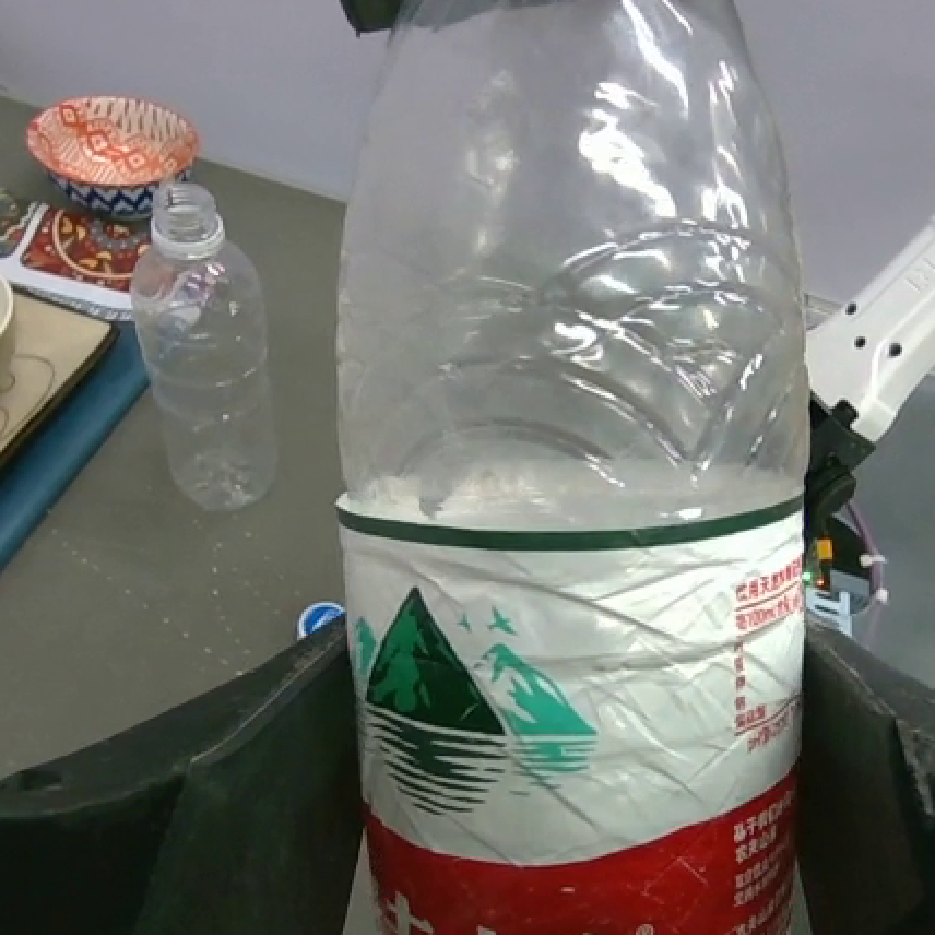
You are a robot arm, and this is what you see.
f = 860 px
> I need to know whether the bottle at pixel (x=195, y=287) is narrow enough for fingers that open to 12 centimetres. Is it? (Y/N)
Y
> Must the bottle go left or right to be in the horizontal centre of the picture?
right
